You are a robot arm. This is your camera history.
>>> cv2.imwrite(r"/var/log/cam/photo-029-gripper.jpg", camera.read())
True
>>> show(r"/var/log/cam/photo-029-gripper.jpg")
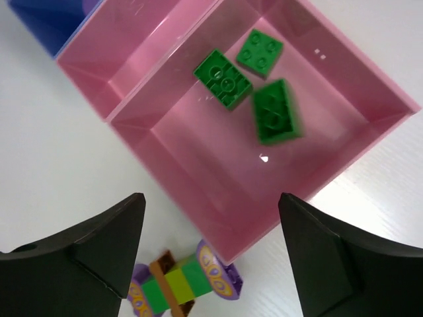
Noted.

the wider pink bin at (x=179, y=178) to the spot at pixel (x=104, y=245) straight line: 5.8in
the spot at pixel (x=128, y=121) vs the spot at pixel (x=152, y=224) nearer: the spot at pixel (x=128, y=121)
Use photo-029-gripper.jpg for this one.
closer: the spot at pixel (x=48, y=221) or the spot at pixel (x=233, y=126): the spot at pixel (x=233, y=126)
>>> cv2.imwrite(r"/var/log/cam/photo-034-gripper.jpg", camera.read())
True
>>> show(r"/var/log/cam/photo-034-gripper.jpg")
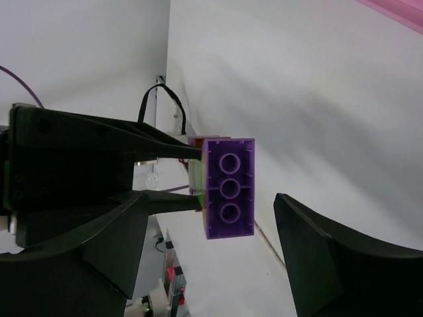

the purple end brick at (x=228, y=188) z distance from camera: 6.4in
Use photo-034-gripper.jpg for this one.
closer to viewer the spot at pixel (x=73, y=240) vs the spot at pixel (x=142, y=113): the spot at pixel (x=73, y=240)
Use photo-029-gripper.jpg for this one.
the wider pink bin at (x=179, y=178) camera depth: 9.5in
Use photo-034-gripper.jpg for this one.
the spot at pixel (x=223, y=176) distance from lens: 6.4in
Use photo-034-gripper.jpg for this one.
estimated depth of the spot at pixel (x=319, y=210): 12.1in
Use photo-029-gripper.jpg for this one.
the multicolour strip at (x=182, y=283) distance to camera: 9.7in
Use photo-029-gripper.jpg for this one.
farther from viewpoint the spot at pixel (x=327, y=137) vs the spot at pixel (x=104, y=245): the spot at pixel (x=327, y=137)
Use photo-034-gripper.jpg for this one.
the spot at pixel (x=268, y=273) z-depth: 16.4in
